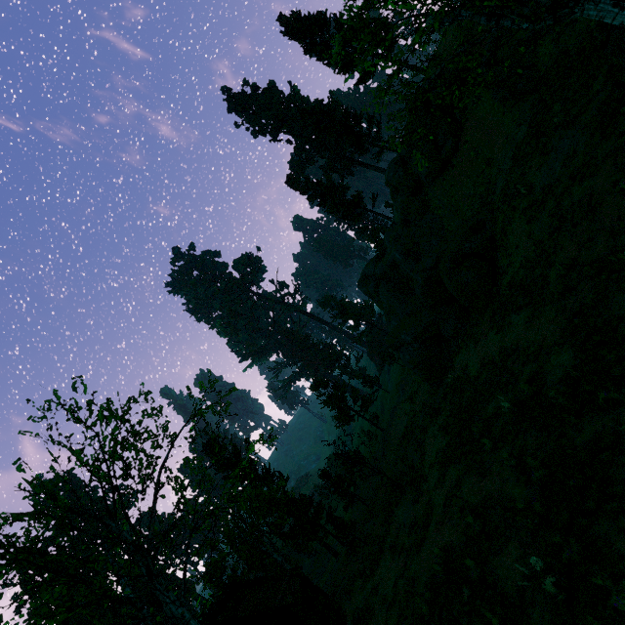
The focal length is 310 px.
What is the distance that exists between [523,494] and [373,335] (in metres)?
60.9

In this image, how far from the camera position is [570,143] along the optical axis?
12.8 m

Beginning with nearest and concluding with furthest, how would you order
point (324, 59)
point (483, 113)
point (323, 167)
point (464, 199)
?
point (483, 113)
point (464, 199)
point (324, 59)
point (323, 167)

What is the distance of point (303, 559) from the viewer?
6281cm

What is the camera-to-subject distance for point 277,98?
178ft

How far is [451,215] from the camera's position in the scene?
2698 centimetres

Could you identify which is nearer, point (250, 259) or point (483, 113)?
point (483, 113)

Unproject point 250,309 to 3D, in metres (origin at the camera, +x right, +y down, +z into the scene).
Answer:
(-15.08, -0.83, 76.00)

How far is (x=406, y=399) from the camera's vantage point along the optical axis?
1356 inches

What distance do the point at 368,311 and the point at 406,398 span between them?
29.3m

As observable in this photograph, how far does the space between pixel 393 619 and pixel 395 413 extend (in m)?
26.9

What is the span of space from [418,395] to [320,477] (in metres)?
14.7

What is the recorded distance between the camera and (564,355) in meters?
9.17

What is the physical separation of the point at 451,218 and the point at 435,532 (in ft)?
77.2

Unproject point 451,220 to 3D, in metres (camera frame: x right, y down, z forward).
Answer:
(12.10, -8.02, 27.17)

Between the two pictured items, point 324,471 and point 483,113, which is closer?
point 483,113

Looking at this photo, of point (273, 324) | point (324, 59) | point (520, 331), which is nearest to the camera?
point (520, 331)

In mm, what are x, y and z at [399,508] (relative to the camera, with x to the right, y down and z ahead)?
(5987, 13412, 21406)

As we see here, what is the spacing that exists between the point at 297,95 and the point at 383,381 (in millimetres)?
56209

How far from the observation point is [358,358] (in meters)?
68.1

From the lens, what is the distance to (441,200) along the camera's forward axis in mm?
27500

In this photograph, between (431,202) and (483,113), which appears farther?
(431,202)

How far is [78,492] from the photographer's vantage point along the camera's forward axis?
2734 inches
